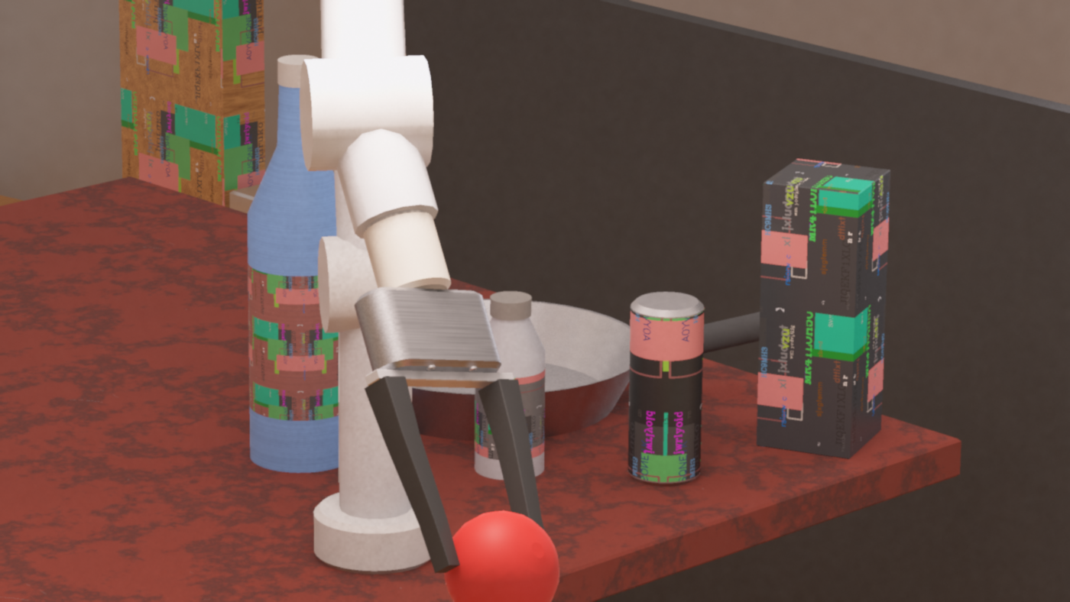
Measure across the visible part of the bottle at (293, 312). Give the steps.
True size: about 30.7 cm
Endpoints: (290, 55), (295, 472)
Apparent size = sqrt((295 - 290)^2 + (472 - 55)^2) = 417 px
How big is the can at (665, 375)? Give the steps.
True size: about 14.1 cm
Endpoints: (664, 486), (667, 292)
Apparent size = sqrt((667 - 664)^2 + (486 - 292)^2) = 194 px
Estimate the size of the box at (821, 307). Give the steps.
True size: about 21.6 cm
Endpoints: (816, 453), (827, 163)
Apparent size = sqrt((827 - 816)^2 + (453 - 163)^2) = 290 px
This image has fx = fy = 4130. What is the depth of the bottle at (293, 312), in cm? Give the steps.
Distance = focal length * true size / apparent size = 4130 * 30.7 / 417 = 304.1 cm
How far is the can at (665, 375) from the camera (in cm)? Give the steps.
Distance = focal length * true size / apparent size = 4130 * 14.1 / 194 = 300.2 cm
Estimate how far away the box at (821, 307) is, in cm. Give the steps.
Distance = focal length * true size / apparent size = 4130 * 21.6 / 290 = 307.6 cm
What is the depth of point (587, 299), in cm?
382.6
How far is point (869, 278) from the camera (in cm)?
304.5
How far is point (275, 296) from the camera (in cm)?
298.1
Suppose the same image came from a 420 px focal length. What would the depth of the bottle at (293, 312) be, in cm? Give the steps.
Distance = focal length * true size / apparent size = 420 * 30.7 / 417 = 30.9 cm
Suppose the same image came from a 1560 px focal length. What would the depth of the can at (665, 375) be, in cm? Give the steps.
Distance = focal length * true size / apparent size = 1560 * 14.1 / 194 = 113.4 cm
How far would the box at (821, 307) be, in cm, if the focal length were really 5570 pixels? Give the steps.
Distance = focal length * true size / apparent size = 5570 * 21.6 / 290 = 414.9 cm
